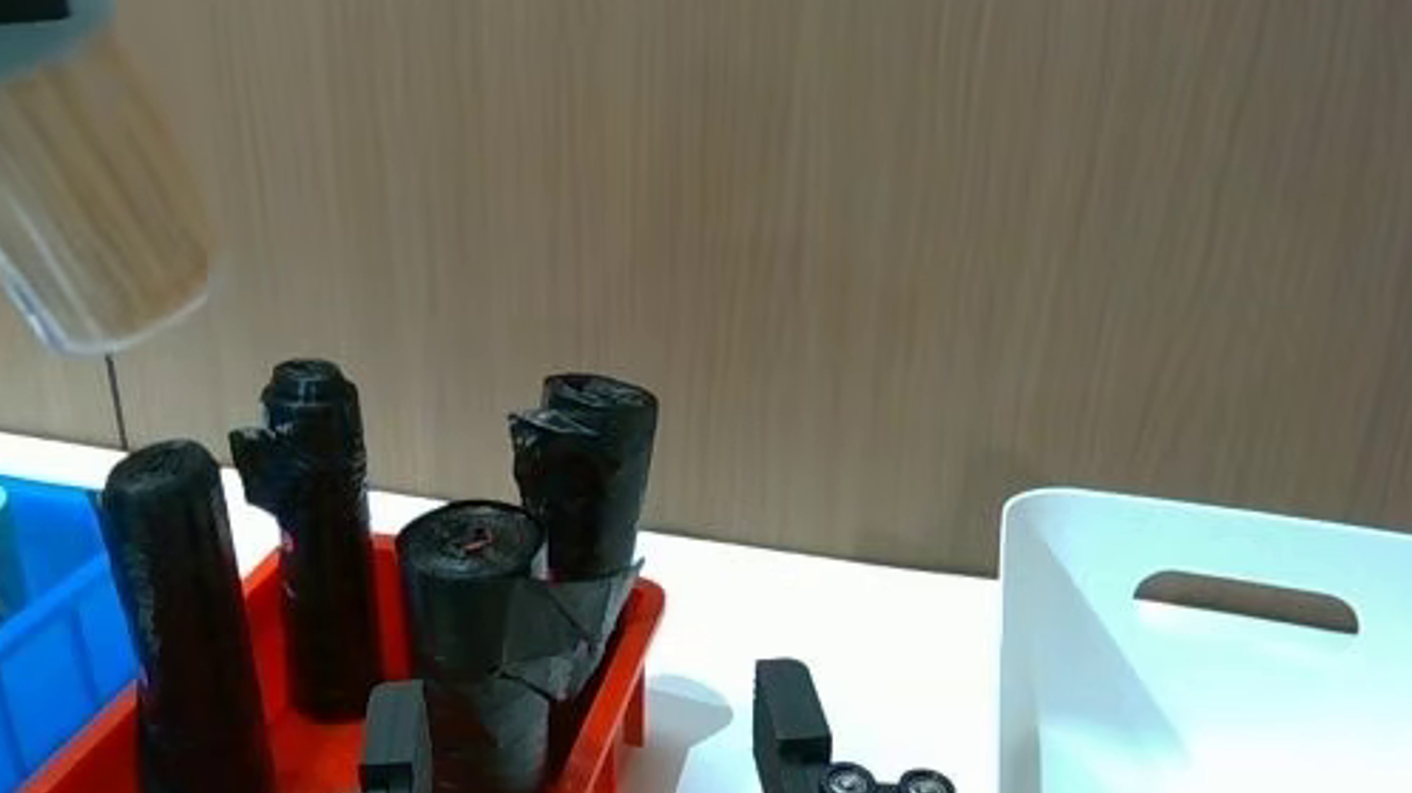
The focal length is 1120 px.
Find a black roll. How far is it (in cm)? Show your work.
Position in the image: (203, 757)
Edges: (141, 669), (251, 652)
Span in pixels = √((251 − 141)² + (669 − 652)²) = 111 px
Actual span ≈ 3.6 cm
Distance from the camera = focal length × actual span ÷ span in pixels = 1120 × 3.6 ÷ 111 = 36.3 cm
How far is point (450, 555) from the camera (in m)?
0.32
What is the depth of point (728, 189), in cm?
56.7
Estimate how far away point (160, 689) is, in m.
0.38
